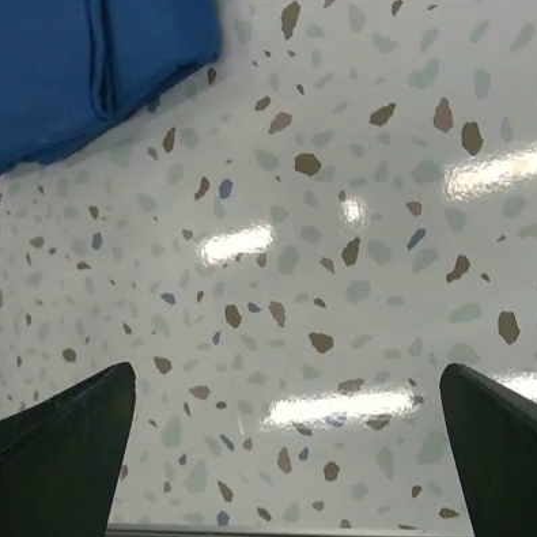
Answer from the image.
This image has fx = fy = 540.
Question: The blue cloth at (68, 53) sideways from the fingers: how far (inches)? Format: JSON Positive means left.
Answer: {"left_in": 6.7}

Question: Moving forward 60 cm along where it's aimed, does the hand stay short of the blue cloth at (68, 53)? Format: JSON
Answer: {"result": false}

